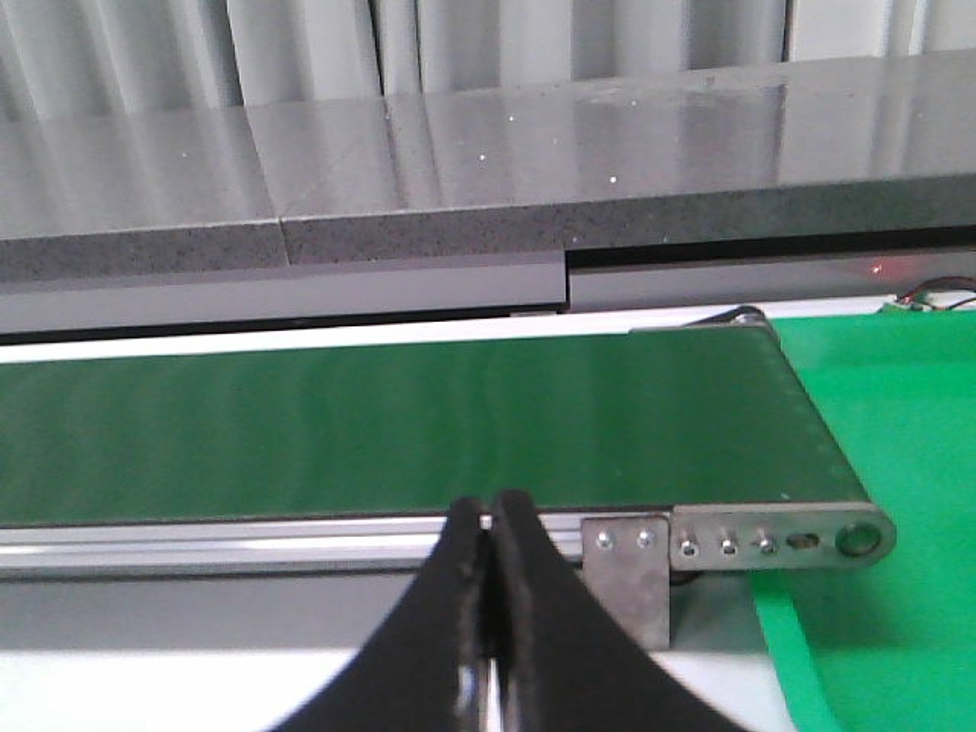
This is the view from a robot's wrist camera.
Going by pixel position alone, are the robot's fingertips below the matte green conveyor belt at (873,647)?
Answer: No.
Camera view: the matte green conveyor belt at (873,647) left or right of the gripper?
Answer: Right.
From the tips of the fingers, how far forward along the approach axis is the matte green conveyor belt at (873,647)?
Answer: 146 mm.
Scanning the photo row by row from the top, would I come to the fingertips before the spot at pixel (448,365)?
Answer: No.
